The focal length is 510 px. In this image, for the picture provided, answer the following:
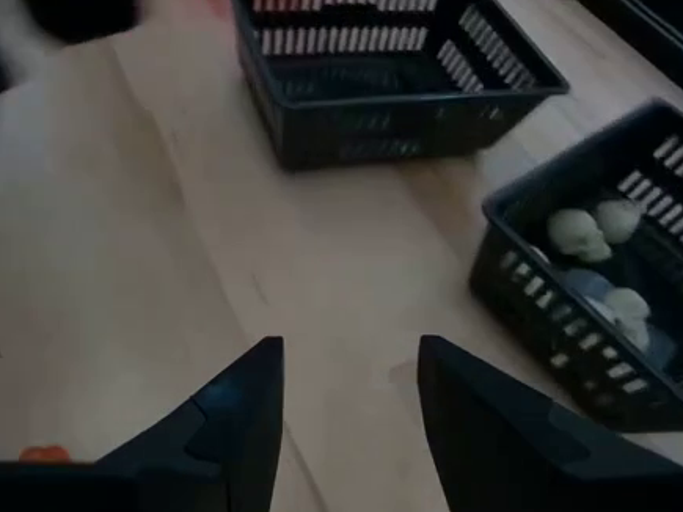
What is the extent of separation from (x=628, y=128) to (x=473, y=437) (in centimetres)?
23.8

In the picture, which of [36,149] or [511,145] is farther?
[511,145]

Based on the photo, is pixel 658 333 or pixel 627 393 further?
pixel 658 333

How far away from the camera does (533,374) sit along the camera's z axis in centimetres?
22.6

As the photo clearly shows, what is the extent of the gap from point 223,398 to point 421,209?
0.679 feet

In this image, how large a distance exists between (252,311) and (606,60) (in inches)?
13.88

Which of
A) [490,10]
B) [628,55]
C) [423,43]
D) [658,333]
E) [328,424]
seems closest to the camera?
[328,424]

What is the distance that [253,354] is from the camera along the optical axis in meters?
0.093

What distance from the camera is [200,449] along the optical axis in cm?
5.9

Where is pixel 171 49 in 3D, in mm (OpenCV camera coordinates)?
(-99, -120, 291)

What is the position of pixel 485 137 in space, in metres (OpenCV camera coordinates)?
(0.077, -0.064, 0.283)

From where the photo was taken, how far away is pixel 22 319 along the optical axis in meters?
0.182

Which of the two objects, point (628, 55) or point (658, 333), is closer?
point (658, 333)

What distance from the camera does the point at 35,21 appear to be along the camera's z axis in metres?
0.148

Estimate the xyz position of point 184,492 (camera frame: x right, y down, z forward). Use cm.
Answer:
(-1.4, 2.1, 4.4)

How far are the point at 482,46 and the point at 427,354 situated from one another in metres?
0.258

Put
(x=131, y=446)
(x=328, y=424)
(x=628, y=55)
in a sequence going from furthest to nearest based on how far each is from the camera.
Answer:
(x=628, y=55) > (x=328, y=424) > (x=131, y=446)

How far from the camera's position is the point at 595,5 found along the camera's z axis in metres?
0.445

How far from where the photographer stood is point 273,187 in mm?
250

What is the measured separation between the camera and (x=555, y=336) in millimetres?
210

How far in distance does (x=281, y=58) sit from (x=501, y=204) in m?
0.167

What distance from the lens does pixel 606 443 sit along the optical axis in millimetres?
64

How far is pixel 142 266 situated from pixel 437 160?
17.0 cm
